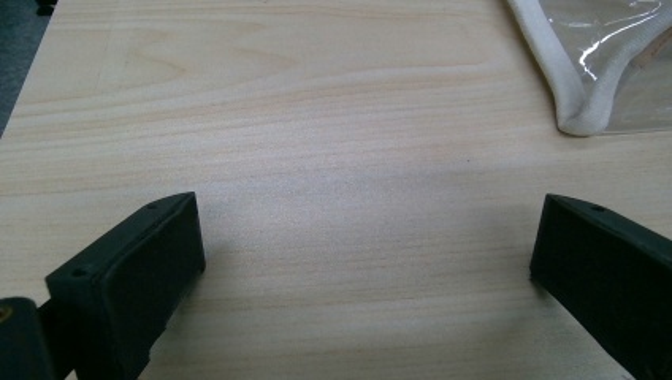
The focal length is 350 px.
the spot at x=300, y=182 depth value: 11.2 centimetres
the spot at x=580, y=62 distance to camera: 13.4 centimetres
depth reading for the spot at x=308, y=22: 14.4 centimetres
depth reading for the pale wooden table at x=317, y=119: 12.2 centimetres
